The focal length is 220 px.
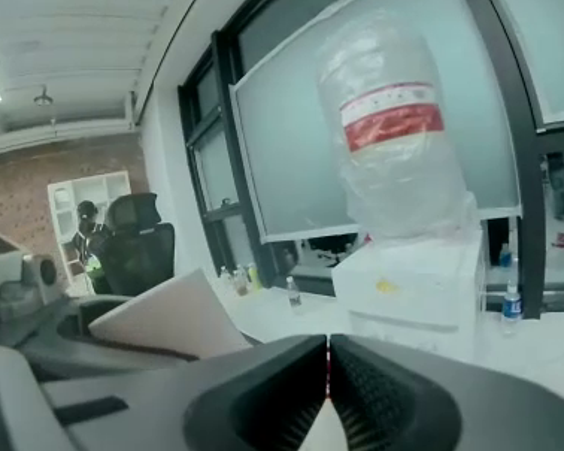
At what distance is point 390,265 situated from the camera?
381mm

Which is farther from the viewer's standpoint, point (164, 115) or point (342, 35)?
point (164, 115)

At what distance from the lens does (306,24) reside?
3.328ft

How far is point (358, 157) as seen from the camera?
1.300ft

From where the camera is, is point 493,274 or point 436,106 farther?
point 493,274

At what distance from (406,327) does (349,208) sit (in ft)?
0.943

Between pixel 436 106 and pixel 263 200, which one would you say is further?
pixel 263 200

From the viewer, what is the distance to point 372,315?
453 mm

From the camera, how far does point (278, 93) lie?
4.254 ft

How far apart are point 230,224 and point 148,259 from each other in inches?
41.33

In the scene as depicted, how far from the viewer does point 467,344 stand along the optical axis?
0.275 m

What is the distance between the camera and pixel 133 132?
2869mm

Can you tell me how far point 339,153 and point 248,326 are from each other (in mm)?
1192

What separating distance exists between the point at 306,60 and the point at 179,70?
5.424ft

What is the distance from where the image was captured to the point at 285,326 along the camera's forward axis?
1.161 metres

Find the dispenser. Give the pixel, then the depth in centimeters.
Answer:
[418,284], 32.4 centimeters

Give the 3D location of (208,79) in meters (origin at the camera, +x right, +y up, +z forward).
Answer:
(-0.776, 1.426, 2.018)

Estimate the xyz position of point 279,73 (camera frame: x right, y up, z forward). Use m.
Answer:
(-0.042, 0.934, 1.251)
